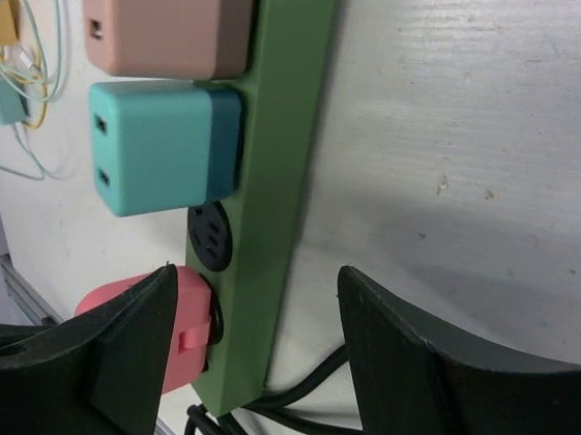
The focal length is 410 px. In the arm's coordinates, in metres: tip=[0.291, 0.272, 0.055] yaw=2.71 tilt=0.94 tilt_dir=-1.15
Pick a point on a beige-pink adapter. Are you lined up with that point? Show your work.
Beige-pink adapter: pixel (165, 19)
Spot straight below the gripper: (330, 246)
Gap right in the image ≈ -0.005 m
Gap up in the image ≈ 0.083 m
Image right, in the arm's axes = (cos(yaw), sin(yaw)) = (cos(2.71), sin(2.71)) = (-0.908, 0.418)
Image up, in the arm's axes = (-sin(yaw), cos(yaw)) = (-0.418, -0.908)
Move = gap right × image right + gap up × image up = -0.005 × (-0.908, 0.418) + 0.083 × (-0.418, -0.908) = (-0.030, -0.077) m
Goal = tip + move = (0.291, 0.272) + (-0.030, -0.077) = (0.261, 0.195) m
Length of the move = √((-0.030)² + (-0.077)²) = 0.083 m
Lined up (within 0.02 m)? 0.083 ≥ 0.02, so no
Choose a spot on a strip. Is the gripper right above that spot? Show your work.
Strip: pixel (279, 179)
Spot straight below the gripper: (330, 246)
Gap right in the image ≈ -0.007 m
Gap up in the image ≈ 0.033 m
Image right, in the arm's axes = (cos(yaw), sin(yaw)) = (cos(2.71), sin(2.71)) = (-0.908, 0.418)
Image up, in the arm's axes = (-sin(yaw), cos(yaw)) = (-0.418, -0.908)
Move = gap right × image right + gap up × image up = -0.007 × (-0.908, 0.418) + 0.033 × (-0.418, -0.908) = (-0.007, -0.033) m
Goal = tip + move = (0.291, 0.272) + (-0.007, -0.033) = (0.284, 0.239) m
Length of the move = √((-0.007)² + (-0.033)²) = 0.034 m
Lined up (within 0.02 m)? 0.034 ≥ 0.02, so no
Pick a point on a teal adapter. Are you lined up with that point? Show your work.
Teal adapter: pixel (154, 148)
Spot straight below the gripper: (330, 246)
Gap right in the image ≈ -0.013 m
Gap up in the image ≈ 0.048 m
Image right, in the arm's axes = (cos(yaw), sin(yaw)) = (cos(2.71), sin(2.71)) = (-0.908, 0.418)
Image up, in the arm's axes = (-sin(yaw), cos(yaw)) = (-0.418, -0.908)
Move = gap right × image right + gap up × image up = -0.013 × (-0.908, 0.418) + 0.048 × (-0.418, -0.908) = (-0.008, -0.049) m
Goal = tip + move = (0.291, 0.272) + (-0.008, -0.049) = (0.283, 0.223) m
Length of the move = √((-0.008)² + (-0.049)²) = 0.050 m
Lined up (within 0.02 m)? 0.050 ≥ 0.02, so no
